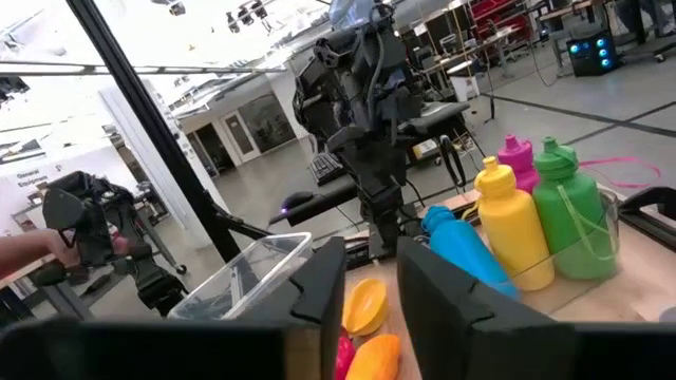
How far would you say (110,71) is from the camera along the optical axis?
674 millimetres

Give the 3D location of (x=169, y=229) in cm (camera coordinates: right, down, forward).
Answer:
(-269.5, 60.9, 542.6)

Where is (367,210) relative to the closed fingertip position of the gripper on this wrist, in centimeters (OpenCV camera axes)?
(5.2, 2.3, 62.8)

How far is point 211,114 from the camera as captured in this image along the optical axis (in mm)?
5628

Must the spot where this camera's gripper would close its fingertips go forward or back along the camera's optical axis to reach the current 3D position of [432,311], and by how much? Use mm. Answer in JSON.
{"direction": "back", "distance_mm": 36}

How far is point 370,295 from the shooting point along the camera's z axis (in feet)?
1.878

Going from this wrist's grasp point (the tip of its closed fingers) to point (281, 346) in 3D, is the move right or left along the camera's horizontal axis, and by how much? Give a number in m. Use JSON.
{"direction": "left", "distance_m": 0.017}

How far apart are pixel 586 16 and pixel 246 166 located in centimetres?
547.9

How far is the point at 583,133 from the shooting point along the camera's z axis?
9.648ft

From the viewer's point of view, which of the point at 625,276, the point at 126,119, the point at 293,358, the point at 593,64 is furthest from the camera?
the point at 593,64

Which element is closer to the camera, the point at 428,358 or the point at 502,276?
the point at 428,358

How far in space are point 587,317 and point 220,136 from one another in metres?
5.713

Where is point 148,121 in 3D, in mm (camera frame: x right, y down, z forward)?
(-392, -144, 699)

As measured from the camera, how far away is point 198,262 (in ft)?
14.500

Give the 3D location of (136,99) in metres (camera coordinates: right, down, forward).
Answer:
(-0.409, -0.186, 0.687)

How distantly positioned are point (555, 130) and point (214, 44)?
4519mm

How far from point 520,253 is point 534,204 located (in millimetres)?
70

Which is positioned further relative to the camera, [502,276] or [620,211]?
[620,211]

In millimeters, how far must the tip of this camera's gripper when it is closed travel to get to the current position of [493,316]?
54

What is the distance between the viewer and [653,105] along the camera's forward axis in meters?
2.856

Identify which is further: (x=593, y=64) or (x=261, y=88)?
(x=261, y=88)

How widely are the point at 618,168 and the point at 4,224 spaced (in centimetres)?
594.8

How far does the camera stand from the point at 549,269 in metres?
0.447

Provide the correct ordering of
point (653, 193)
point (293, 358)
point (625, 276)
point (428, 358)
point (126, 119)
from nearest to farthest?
1. point (293, 358)
2. point (428, 358)
3. point (625, 276)
4. point (653, 193)
5. point (126, 119)

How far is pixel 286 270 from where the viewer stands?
595mm

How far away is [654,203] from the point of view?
0.513 m

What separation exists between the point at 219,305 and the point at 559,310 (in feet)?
1.929
